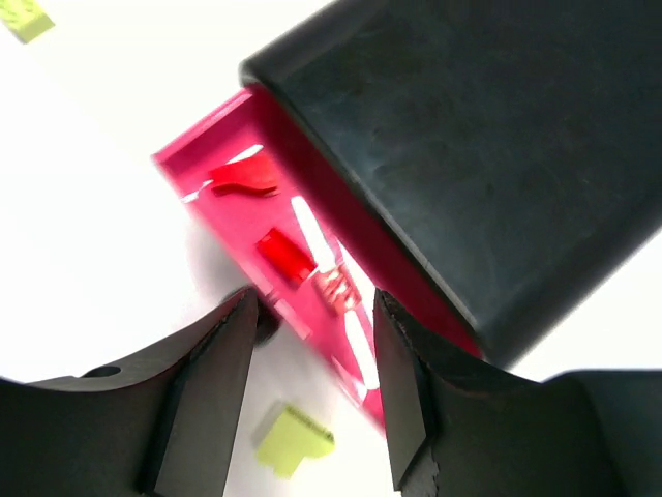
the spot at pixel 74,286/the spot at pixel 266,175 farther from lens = the spot at pixel 74,286
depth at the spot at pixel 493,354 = 17 cm
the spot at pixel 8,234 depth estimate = 33 cm
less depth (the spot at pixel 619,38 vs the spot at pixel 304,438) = the spot at pixel 619,38
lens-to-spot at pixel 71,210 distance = 34 cm
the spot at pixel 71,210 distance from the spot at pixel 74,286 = 6 cm
